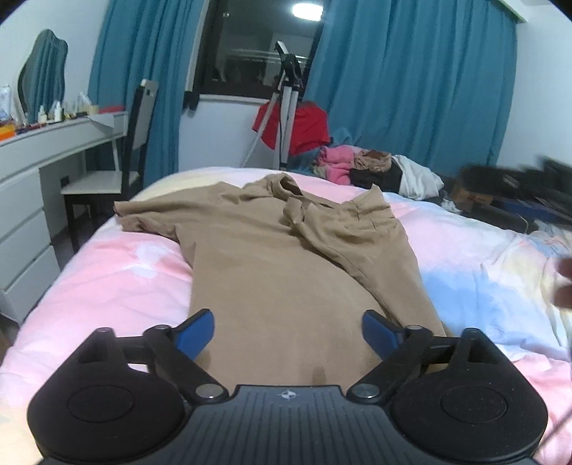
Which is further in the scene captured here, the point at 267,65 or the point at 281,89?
the point at 267,65

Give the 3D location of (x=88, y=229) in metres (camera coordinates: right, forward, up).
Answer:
(-1.349, 1.433, 0.130)

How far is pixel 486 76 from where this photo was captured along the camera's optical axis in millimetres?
1252

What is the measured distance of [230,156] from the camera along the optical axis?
160.6 cm

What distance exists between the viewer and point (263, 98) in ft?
4.84

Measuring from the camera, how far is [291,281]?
1.018 feet

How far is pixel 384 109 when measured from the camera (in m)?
1.47

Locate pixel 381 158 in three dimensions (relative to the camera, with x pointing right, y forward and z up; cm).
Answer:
(48.8, 129.1, 47.2)

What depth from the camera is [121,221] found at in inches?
13.06

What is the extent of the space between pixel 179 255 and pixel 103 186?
1127 millimetres

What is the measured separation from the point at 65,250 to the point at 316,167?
1.57 metres

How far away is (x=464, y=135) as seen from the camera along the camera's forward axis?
4.952 feet

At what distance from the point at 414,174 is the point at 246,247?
119.0cm

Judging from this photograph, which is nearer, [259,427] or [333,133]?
[259,427]

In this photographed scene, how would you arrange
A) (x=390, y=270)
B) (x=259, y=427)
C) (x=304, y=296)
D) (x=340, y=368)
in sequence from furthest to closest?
(x=390, y=270)
(x=304, y=296)
(x=340, y=368)
(x=259, y=427)

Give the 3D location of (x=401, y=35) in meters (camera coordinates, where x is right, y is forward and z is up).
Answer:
(0.720, 1.188, 1.360)

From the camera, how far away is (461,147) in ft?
5.12

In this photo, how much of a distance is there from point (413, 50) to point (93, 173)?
2106mm

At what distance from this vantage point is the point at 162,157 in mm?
1469

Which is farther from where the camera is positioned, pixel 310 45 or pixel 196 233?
pixel 310 45

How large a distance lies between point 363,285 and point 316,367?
0.15m

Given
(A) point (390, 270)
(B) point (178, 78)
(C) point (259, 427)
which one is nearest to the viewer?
(C) point (259, 427)

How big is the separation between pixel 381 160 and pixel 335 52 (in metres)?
0.73
